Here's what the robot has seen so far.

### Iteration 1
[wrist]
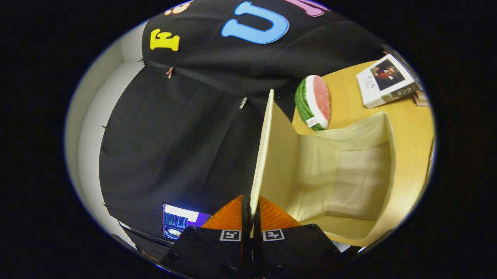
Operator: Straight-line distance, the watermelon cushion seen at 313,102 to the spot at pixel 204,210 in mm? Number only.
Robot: 1094
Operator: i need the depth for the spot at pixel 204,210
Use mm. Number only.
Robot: 839
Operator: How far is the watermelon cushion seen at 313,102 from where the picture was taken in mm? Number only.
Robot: 442

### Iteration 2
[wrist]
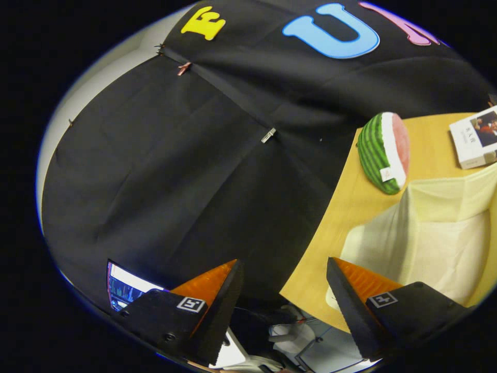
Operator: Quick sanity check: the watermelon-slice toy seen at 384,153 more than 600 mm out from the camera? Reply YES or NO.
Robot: NO
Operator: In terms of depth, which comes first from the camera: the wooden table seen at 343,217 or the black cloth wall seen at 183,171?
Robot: wooden table
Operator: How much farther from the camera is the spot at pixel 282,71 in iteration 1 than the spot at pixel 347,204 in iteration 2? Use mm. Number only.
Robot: 221
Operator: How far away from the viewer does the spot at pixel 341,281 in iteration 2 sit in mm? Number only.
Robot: 84
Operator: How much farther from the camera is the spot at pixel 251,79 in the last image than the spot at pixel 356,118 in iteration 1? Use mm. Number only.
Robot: 396
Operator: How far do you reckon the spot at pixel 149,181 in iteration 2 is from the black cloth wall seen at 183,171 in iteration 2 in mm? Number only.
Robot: 176
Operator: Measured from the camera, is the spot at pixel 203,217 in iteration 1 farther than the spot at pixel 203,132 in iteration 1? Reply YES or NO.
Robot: NO
